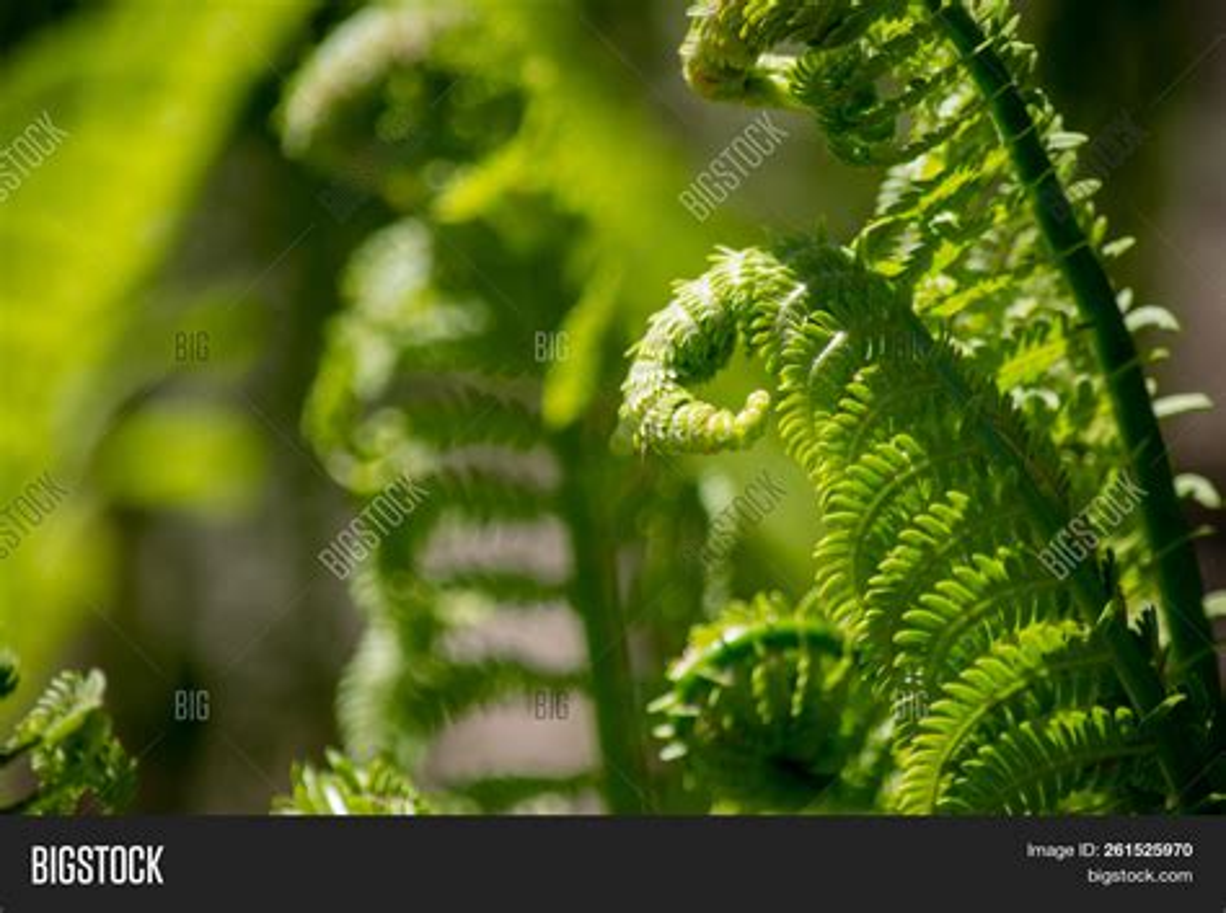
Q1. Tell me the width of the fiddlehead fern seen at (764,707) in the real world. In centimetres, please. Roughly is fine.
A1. 6

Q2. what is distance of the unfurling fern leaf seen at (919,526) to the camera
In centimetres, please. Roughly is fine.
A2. 63

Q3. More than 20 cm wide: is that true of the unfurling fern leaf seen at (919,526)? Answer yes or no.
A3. No.

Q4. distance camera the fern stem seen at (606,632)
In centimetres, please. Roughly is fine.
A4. 88

